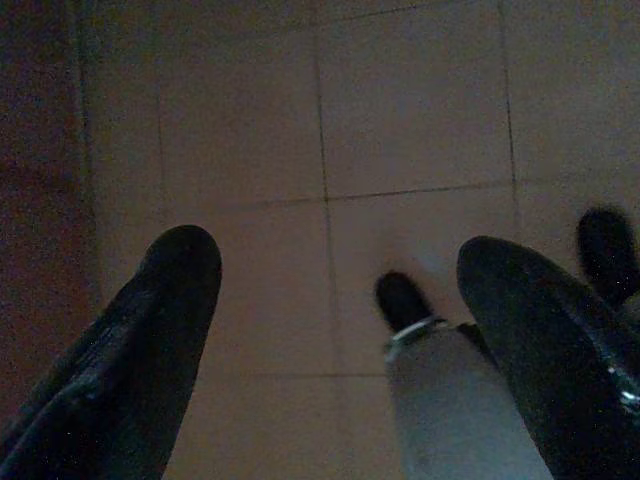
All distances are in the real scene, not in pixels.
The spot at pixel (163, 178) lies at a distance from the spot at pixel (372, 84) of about 0.40 metres.
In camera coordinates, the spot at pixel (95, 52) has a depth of 0.75 metres.
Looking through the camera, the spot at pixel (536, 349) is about 0.07 metres away.
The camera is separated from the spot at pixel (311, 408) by 0.68 metres.
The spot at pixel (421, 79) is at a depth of 0.64 metres.
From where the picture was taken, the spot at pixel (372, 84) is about 0.65 metres away.
